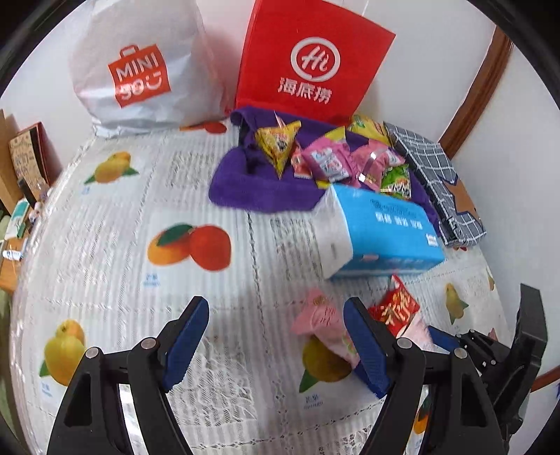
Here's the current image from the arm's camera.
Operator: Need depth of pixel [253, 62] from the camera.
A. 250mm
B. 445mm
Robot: A. 250mm
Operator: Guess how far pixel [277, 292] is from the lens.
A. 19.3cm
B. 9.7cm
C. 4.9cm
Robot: A. 19.3cm
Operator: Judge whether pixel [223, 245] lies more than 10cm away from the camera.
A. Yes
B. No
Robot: A. Yes
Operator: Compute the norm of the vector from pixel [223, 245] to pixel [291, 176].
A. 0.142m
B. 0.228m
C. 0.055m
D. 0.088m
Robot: A. 0.142m
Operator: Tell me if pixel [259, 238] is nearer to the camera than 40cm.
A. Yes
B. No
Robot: A. Yes
